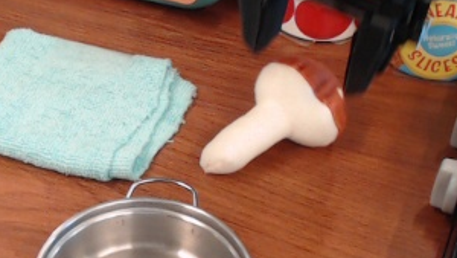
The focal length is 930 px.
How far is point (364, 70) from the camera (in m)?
0.444
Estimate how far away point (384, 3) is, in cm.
42.4
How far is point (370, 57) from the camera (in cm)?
43.6
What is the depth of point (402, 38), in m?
0.430
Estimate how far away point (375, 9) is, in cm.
43.3
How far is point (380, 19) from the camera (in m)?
0.423
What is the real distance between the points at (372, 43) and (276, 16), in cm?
6.9
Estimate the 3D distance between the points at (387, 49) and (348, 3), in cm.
2.9
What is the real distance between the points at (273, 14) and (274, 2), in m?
0.008
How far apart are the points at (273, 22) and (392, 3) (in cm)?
7.5
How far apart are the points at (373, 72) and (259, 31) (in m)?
0.065
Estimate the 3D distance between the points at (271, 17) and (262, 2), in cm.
2.1
